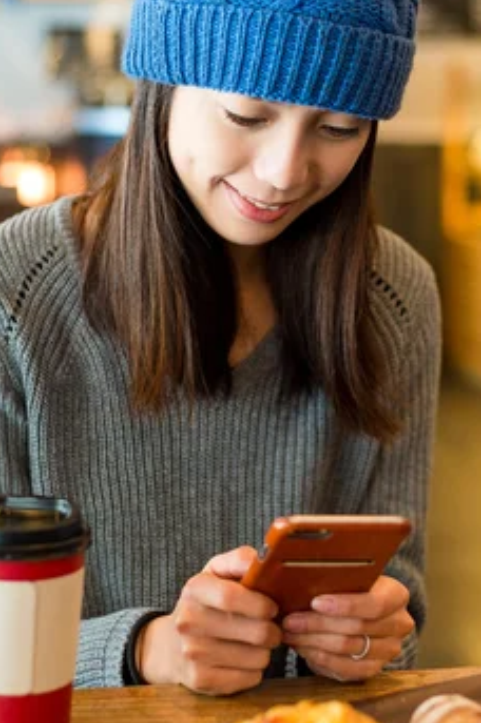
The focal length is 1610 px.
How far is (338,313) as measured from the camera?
1678 mm

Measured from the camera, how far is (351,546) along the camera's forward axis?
46.6 inches

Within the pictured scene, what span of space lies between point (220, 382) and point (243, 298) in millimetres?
118

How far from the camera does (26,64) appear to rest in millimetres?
8009

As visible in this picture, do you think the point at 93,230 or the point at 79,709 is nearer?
the point at 79,709

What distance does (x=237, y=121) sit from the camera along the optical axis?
149 cm

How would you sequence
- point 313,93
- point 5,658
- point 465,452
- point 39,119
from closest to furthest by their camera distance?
point 5,658, point 313,93, point 465,452, point 39,119

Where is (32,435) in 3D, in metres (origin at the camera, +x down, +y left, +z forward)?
(0.07, 0.20, 1.59)

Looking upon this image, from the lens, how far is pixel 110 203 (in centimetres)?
166

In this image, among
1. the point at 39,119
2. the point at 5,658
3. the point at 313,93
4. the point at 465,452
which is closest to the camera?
the point at 5,658

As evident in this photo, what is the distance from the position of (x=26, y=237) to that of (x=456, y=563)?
10.8 feet

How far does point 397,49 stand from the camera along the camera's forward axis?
155cm

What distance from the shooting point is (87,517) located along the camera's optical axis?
1.64 metres

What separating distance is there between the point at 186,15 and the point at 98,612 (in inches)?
23.6

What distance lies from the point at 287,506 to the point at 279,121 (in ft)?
1.40

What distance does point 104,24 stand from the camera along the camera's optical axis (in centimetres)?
800

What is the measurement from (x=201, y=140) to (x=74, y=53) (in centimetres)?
661

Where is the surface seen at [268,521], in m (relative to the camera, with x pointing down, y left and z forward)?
(0.17, -0.03, 1.70)

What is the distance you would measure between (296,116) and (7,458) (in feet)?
1.40

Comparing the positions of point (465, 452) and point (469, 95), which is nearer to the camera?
point (465, 452)

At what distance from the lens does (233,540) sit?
1.69 meters

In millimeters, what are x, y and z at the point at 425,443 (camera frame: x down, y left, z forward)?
(91, -203, 1764)
